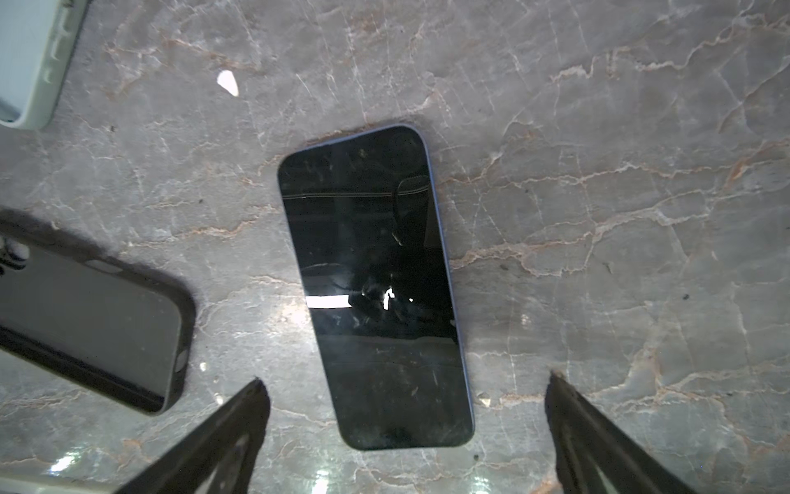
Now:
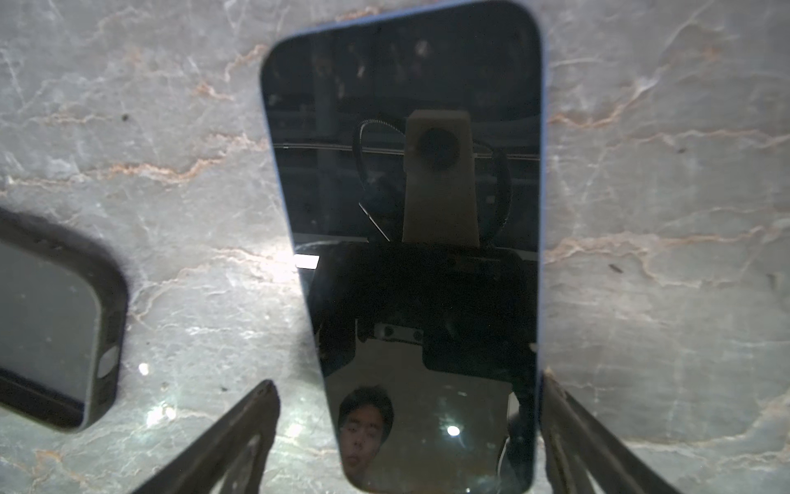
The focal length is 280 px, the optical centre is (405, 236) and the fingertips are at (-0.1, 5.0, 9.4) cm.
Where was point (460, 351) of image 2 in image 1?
[409, 331]
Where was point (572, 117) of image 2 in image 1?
[458, 177]
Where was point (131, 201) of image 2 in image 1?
[201, 251]
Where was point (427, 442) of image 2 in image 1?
[396, 404]
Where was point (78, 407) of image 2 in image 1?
[157, 399]
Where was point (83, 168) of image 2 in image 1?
[174, 233]
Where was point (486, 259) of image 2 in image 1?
[415, 268]
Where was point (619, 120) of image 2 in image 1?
[485, 176]
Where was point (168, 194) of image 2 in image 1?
[224, 244]
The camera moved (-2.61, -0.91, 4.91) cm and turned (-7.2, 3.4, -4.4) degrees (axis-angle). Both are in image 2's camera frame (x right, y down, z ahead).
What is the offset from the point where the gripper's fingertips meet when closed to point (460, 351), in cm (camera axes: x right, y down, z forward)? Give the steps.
Match in image 1: (409, 331)
Lens distortion: small
Corrected for the turn = (409, 331) rotated by (7.2, -3.4, 4.4) degrees = (387, 293)
Shift in x = 387 - 460 = -73 px
Pixels from centre = 387 - 405 = -18 px
Depth = (focal length * move right - pixels from centre * move ahead) / shift = (280 * (-2.61) - (-18) * 4.91) / (-73) = (-730.8 - (-88.38)) / (-73) = -642.42 / (-73) = 8.8 cm
Right of the camera ~ 1.7 cm
Down from the camera ~ 3.4 cm
Offset = (right, down, depth) - fingertips = (1.7, 3.4, 8.8) - (-0.1, 5.0, 9.4) = (1.8, -1.6, -0.6) cm
Between the fingers? maybe
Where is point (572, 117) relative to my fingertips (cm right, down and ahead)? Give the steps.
Match in image 1: (458, 177)
Lens distortion: small
Corrected for the turn = (458, 177) rotated by (7.2, -3.4, 4.4) degrees = (448, 144)
Shift in x = 448 - 572 = -124 px
Pixels from centre = 448 - 405 = 43 px
Depth = (focal length * move right - pixels from centre * move ahead) / shift = (280 * (-2.61) - 43 * 4.91) / (-124) = (-730.8 - 211.13) / (-124) = -941.93 / (-124) = 7.6 cm
Right of the camera ~ 4.5 cm
Down from the camera ~ -3.0 cm
Offset = (right, down, depth) - fingertips = (4.5, -3.0, 7.6) - (-0.1, 5.0, 9.4) = (4.6, -8.0, -1.8) cm
Between the fingers? no
